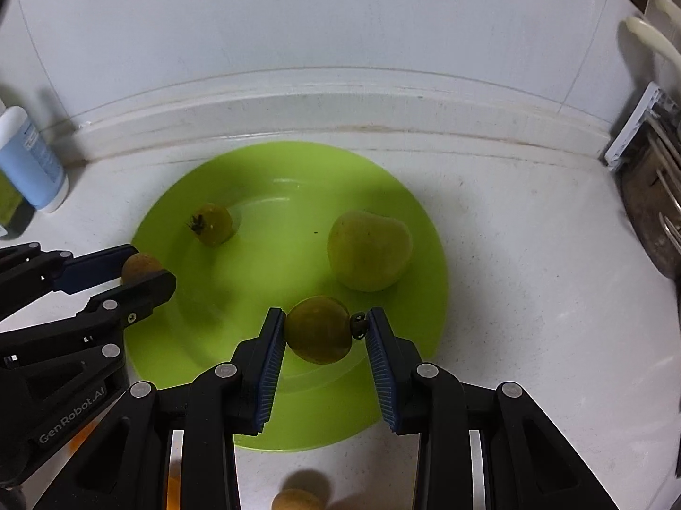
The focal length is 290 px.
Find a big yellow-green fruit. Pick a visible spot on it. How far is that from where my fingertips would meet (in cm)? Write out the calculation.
Where the fingertips would meet: at (327, 317), depth ≈ 12.9 cm
Big yellow-green fruit: at (369, 248), depth ≈ 15.2 cm
Forward = object depth − fingertip depth = 15.2 − 12.9 = 2.3 cm
Right of the fingertips ≈ 2.2 cm
Down from the fingertips ≈ -3.1 cm
Total distance = √(forward² + right² + down²) = √(2.3² + 2.2² + (-3.1)²) = 4.4 cm
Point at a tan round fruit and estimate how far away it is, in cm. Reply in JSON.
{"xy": [138, 265], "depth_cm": 14.0}
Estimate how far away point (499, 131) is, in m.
0.268
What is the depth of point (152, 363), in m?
0.143
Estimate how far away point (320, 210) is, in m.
0.214
